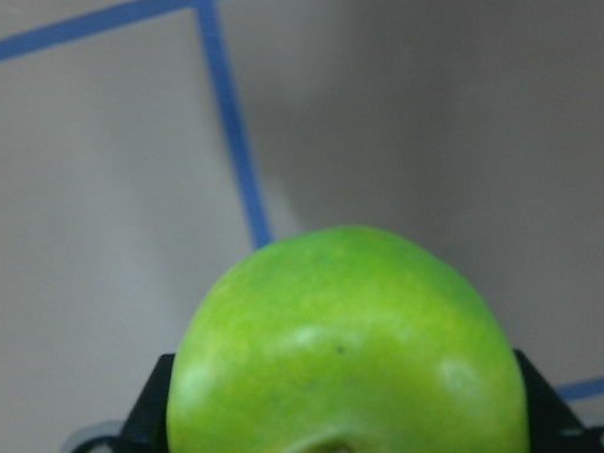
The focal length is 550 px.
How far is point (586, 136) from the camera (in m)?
0.246
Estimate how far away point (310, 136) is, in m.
0.250
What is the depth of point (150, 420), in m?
0.118
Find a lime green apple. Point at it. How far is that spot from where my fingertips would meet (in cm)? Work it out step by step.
Where the fingertips would meet: pixel (337, 368), depth ~ 16.0 cm
Lime green apple: pixel (341, 341), depth ~ 11.2 cm
Forward = object depth - fingertip depth = 11.2 - 16.0 = -4.8 cm
Right of the fingertips ~ -0.3 cm
Down from the fingertips ~ -2.3 cm
Distance = sqrt(forward**2 + right**2 + down**2) = sqrt((-4.8)**2 + (-0.3)**2 + (-2.3)**2) = 5.3 cm
